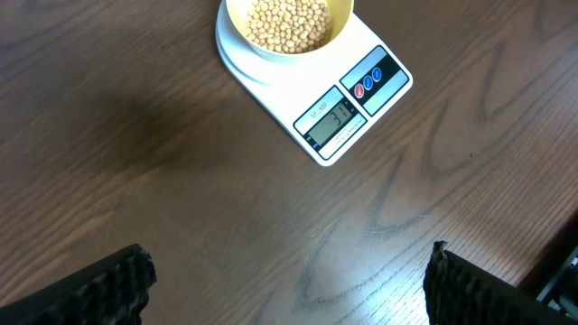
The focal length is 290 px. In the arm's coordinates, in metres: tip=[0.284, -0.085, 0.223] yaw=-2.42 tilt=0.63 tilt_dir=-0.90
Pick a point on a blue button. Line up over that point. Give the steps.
Blue button: pixel (376, 73)
Going straight down, the gripper lands at: (281, 229)
Gap right in the picture: about 0.105 m
Gap up in the picture: about 0.177 m
Picture right, in the arm's axes = (cos(yaw), sin(yaw)) = (cos(-2.42), sin(-2.42)) = (-0.751, -0.661)
Picture up, in the arm's axes = (-sin(yaw), cos(yaw)) = (0.661, -0.751)
Move = gap right * picture right + gap up * picture up = 0.105 * (-0.751, -0.661) + 0.177 * (0.661, -0.751) = (0.038, -0.202) m
New position = tip + move = (0.284, -0.085) + (0.038, -0.202) = (0.322, -0.287) m
Length of the move = sqrt(0.038^2 + (-0.202)^2) = 0.206 m
Lined up already (within 0.02 m)? 0.206 >= 0.02, so no
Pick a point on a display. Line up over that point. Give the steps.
Display: pixel (338, 116)
Going straight down, the gripper lands at: (281, 229)
Gap right in the picture: about 0.061 m
Gap up in the picture: about 0.124 m
Picture right, in the arm's axes = (cos(yaw), sin(yaw)) = (cos(-2.42), sin(-2.42)) = (-0.751, -0.661)
Picture up, in the arm's axes = (-sin(yaw), cos(yaw)) = (0.661, -0.751)
Move = gap right * picture right + gap up * picture up = 0.061 * (-0.751, -0.661) + 0.124 * (0.661, -0.751) = (0.036, -0.133) m
New position = tip + move = (0.284, -0.085) + (0.036, -0.133) = (0.320, -0.218) m
Length of the move = sqrt(0.036^2 + (-0.133)^2) = 0.138 m
Lined up already (within 0.02 m)? 0.138 >= 0.02, so no
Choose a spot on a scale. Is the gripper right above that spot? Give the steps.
Scale: pixel (326, 95)
Going straight down, the gripper lands at: (281, 229)
Gap right in the picture: about 0.047 m
Gap up in the picture: about 0.148 m
Picture right, in the arm's axes = (cos(yaw), sin(yaw)) = (cos(-2.42), sin(-2.42)) = (-0.751, -0.661)
Picture up, in the arm's axes = (-sin(yaw), cos(yaw)) = (0.661, -0.751)
Move = gap right * picture right + gap up * picture up = 0.047 * (-0.751, -0.661) + 0.148 * (0.661, -0.751) = (0.063, -0.142) m
New position = tip + move = (0.284, -0.085) + (0.063, -0.142) = (0.347, -0.227) m
Length of the move = sqrt(0.063^2 + (-0.142)^2) = 0.155 m
Lined up (within 0.02 m)? 0.155 >= 0.02, so no
